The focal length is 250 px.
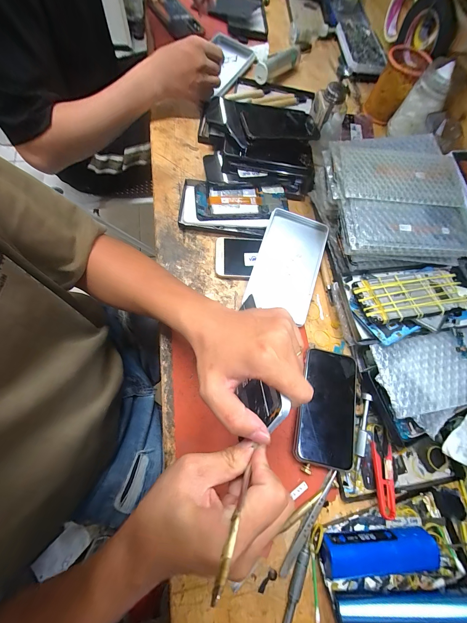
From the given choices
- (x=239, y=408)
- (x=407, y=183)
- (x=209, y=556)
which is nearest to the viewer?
(x=209, y=556)

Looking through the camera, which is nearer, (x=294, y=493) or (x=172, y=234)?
(x=294, y=493)

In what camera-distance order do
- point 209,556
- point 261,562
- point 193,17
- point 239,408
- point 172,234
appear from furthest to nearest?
1. point 193,17
2. point 172,234
3. point 261,562
4. point 239,408
5. point 209,556

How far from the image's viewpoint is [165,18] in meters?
0.52

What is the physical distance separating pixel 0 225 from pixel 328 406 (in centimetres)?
41.0

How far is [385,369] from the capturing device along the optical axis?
323mm

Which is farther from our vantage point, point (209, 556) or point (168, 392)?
point (168, 392)

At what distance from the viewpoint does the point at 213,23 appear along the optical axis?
0.51 metres

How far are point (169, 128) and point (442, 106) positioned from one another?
1.603ft

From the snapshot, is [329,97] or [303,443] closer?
[303,443]

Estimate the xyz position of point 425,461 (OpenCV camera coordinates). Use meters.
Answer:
(0.264, 0.206, 0.348)

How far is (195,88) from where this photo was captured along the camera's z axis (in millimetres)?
454

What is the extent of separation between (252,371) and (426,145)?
16.26 inches

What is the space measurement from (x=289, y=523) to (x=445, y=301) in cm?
34.9

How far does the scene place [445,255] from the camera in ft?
1.14

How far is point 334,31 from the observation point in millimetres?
539

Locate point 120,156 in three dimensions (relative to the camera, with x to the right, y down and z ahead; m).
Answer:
(-0.273, -0.375, 0.615)

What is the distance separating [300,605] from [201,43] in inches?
30.21

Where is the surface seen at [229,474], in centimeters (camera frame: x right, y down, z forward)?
(-0.3, 13.2, 20.5)

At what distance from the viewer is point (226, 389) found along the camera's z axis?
0.21m

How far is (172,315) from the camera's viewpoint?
0.27m

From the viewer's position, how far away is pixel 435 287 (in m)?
0.35
